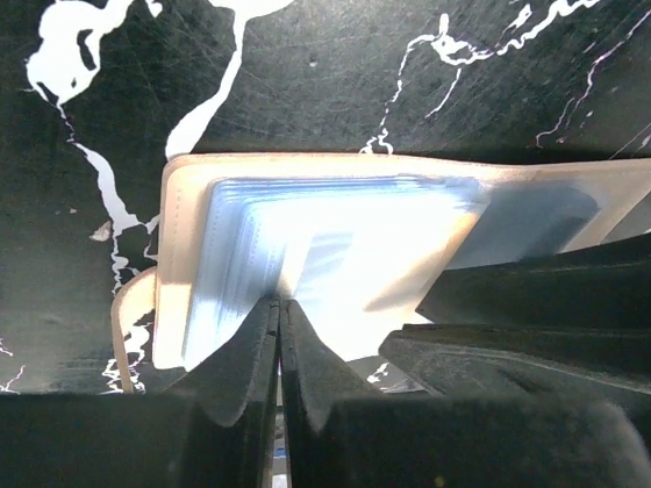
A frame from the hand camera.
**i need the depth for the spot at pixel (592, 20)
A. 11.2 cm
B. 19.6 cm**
A. 11.2 cm

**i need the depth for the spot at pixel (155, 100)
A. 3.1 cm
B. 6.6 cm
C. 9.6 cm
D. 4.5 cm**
C. 9.6 cm

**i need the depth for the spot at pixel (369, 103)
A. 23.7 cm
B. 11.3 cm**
B. 11.3 cm

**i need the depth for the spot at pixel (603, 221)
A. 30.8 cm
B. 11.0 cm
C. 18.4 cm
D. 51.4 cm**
C. 18.4 cm

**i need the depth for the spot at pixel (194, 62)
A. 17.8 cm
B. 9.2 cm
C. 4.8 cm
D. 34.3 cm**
B. 9.2 cm

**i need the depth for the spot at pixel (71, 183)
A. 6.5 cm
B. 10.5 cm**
B. 10.5 cm

